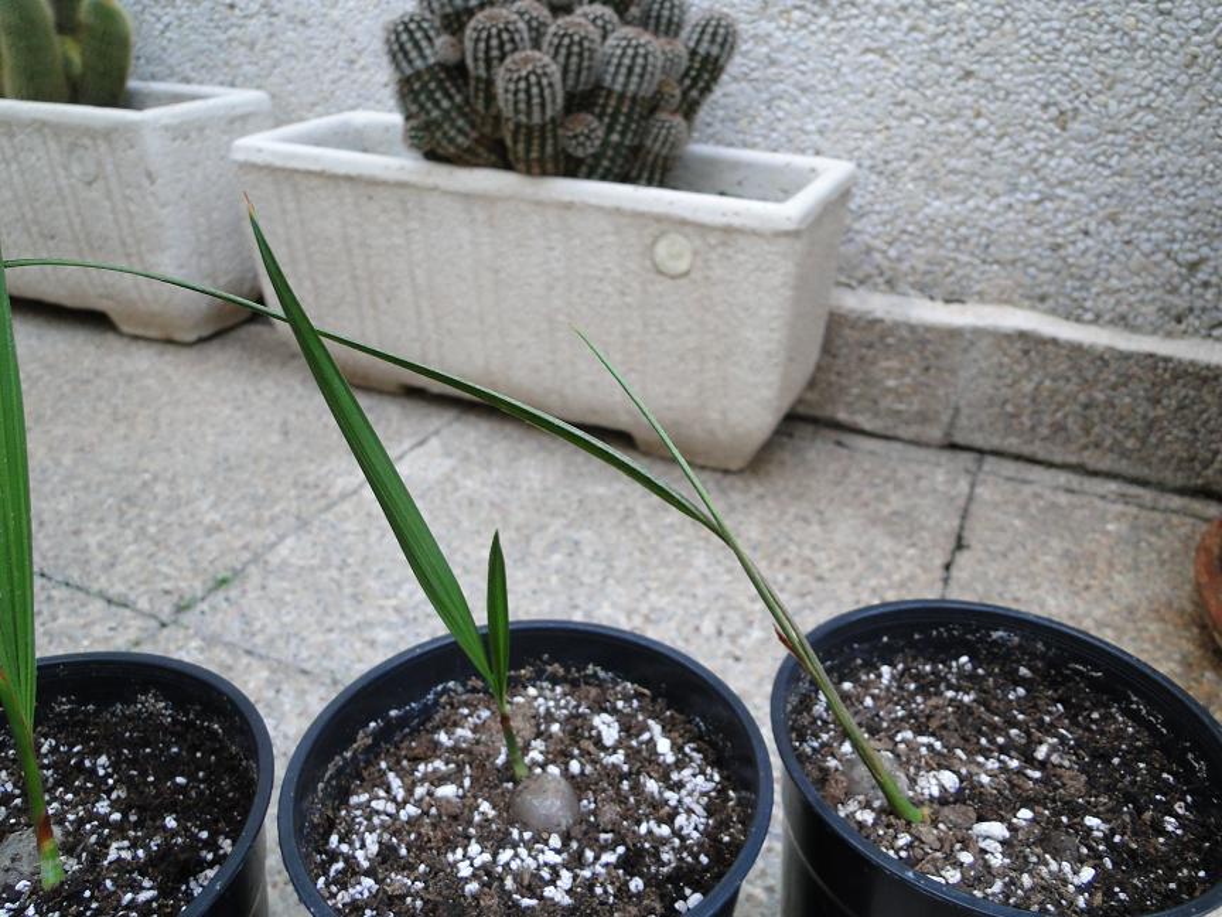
how far away is the white ceramic planter seen at <560, 273> from the camera in this shot
Tell me briefly.
Looks like 0.957 m.
Compute the real length of the white ceramic planter seen at <560, 273>. Tell me briefly.
Estimated 0.360 m.
